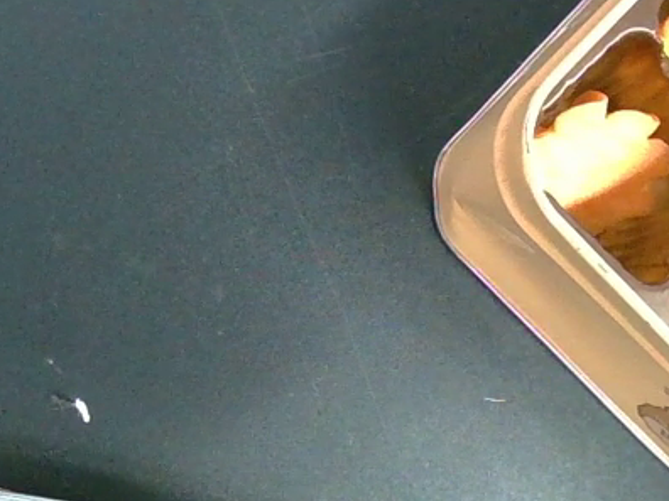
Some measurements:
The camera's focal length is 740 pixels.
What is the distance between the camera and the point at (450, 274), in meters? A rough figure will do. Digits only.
0.19
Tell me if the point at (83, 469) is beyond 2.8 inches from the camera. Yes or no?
Yes
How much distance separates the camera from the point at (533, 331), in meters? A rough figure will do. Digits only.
0.20
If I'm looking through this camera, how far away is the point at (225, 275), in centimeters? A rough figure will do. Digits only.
18
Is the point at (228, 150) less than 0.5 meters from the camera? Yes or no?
Yes
